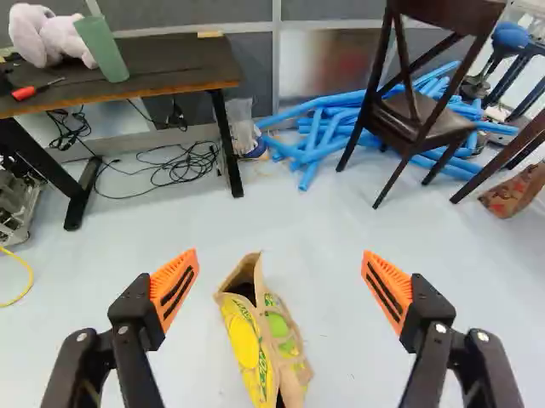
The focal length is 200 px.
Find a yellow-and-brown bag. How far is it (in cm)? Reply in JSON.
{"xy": [264, 340], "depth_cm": 56.0}
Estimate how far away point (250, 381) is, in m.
0.670
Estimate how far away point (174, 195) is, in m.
1.231
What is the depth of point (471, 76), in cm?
201.5
